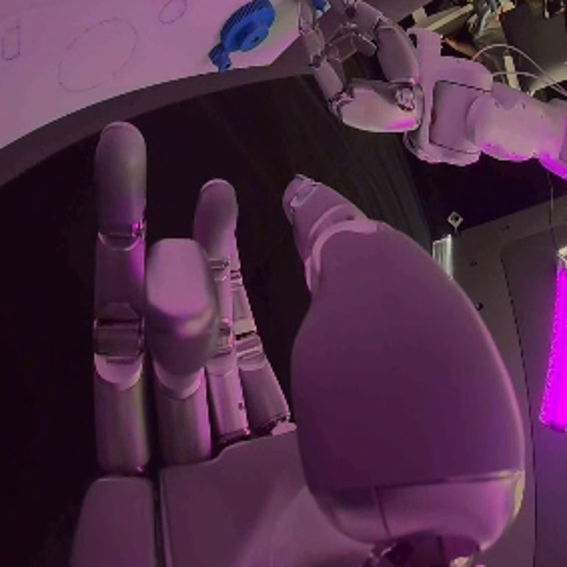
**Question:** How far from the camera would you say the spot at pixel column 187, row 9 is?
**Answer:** 16.5 cm

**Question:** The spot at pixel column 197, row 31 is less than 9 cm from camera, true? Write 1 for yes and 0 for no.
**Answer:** 0

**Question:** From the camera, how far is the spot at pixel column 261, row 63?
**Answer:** 36.5 cm

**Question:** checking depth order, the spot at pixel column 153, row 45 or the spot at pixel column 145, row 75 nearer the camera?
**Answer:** the spot at pixel column 153, row 45

